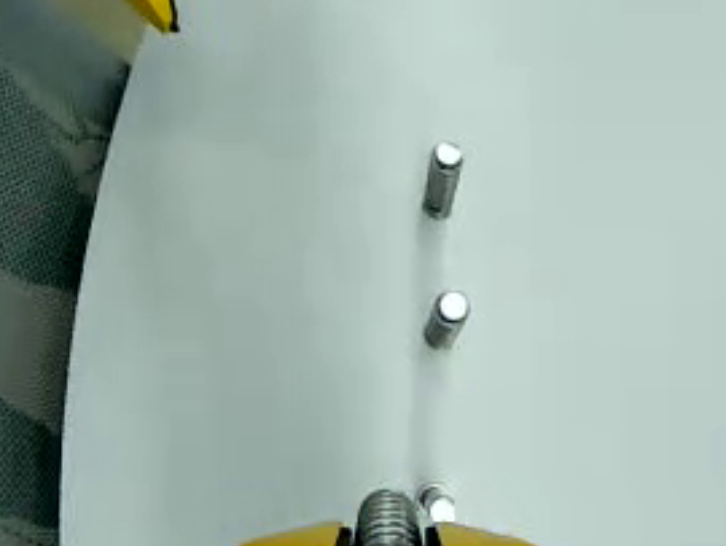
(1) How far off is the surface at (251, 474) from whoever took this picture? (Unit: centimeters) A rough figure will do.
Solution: That's 27 cm.
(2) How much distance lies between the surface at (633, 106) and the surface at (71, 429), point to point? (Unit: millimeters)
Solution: Somewhere around 397 mm.
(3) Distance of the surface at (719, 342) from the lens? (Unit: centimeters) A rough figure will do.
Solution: Roughly 28 cm from the viewpoint.
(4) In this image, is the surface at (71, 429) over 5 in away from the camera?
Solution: yes
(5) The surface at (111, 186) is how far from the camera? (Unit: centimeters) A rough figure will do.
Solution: Close to 33 cm.
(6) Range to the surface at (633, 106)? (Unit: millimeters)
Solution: Looks like 332 mm.
